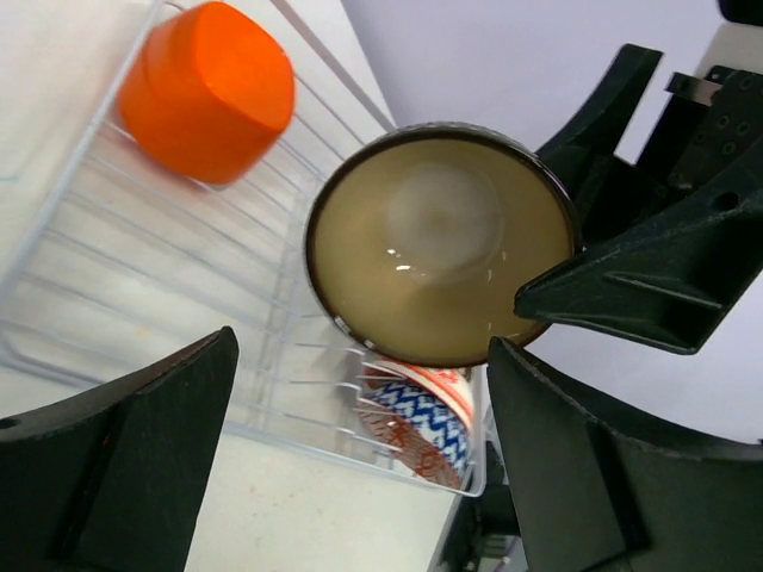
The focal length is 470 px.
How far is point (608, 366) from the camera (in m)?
0.78
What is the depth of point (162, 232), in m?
0.35
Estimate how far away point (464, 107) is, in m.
0.68
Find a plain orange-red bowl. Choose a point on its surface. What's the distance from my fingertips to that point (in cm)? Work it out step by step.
Where the fingertips would meet: at (361, 344), depth ≈ 14.9 cm
Plain orange-red bowl: at (209, 89), depth ≈ 29.3 cm
Forward = object depth − fingertip depth = 29.3 − 14.9 = 14.4 cm
Right of the fingertips ≈ -10.2 cm
Down from the fingertips ≈ -14.4 cm
Distance = √(forward² + right² + down²) = √(14.4² + (-10.2)² + (-14.4)²) = 22.8 cm
